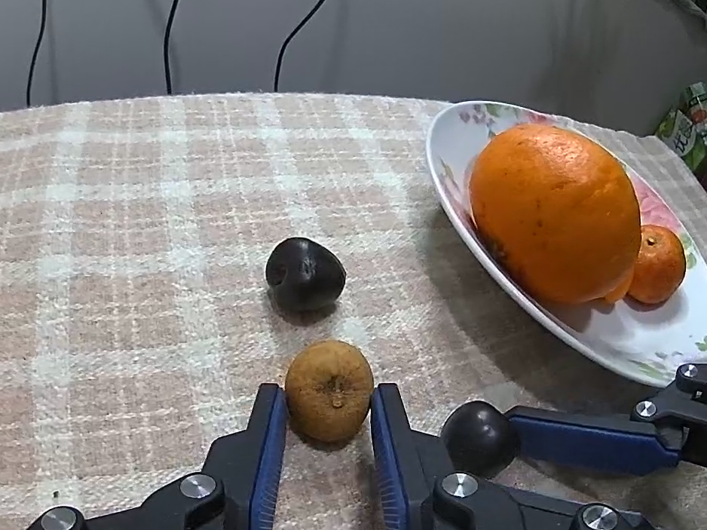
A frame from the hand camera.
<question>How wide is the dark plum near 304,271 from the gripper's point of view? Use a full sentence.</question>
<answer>The dark plum near 304,271 measures 26 millimeters across.</answer>
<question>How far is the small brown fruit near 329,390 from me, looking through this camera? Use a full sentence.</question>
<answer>The small brown fruit near 329,390 appears at a camera distance of 119 millimeters.</answer>
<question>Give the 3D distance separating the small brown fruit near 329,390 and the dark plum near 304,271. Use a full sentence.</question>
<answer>The dark plum near 304,271 lies at a distance from the small brown fruit near 329,390 of about 42 millimeters.</answer>
